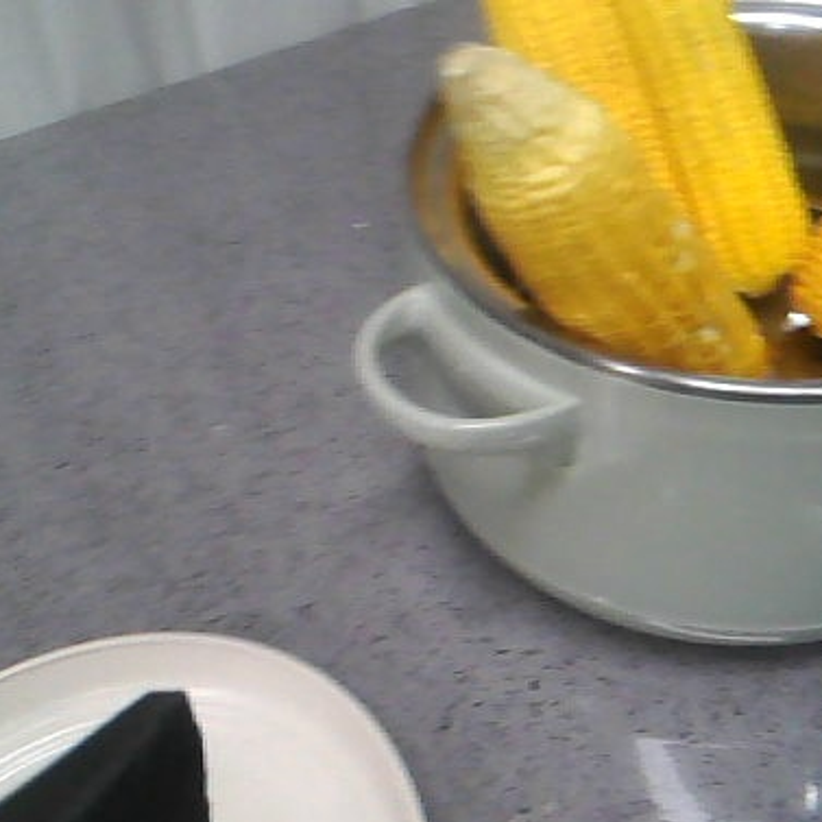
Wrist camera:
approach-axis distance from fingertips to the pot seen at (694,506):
0.177 meters
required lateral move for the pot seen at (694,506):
Right
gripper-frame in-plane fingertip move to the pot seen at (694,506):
Right 0.043 meters, down 0.049 meters
